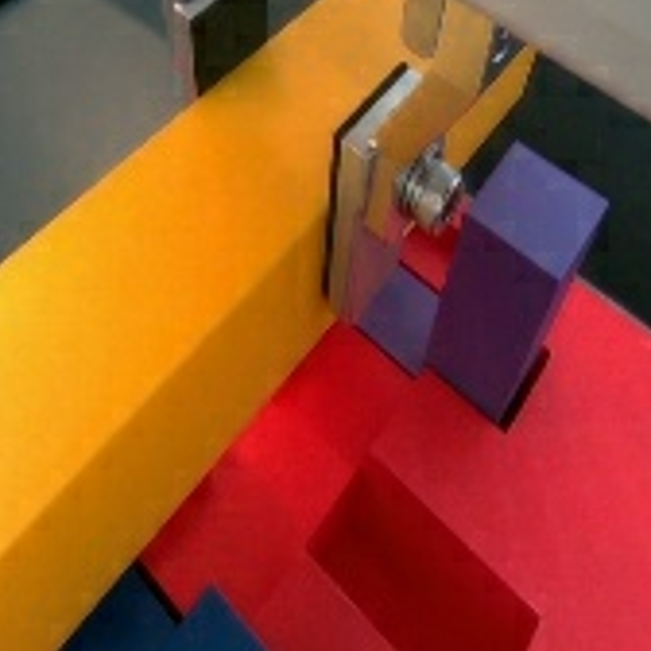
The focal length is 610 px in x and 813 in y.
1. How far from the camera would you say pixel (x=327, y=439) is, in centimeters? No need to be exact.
21cm.
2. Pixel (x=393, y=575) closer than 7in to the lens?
no
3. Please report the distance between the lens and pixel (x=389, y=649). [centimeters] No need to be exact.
It's about 17cm away.
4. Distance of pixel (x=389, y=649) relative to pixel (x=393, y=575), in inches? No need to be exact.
The distance is about 2in.
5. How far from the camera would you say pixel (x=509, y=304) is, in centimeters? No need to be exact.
18cm, roughly.
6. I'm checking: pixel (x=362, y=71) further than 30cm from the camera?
no
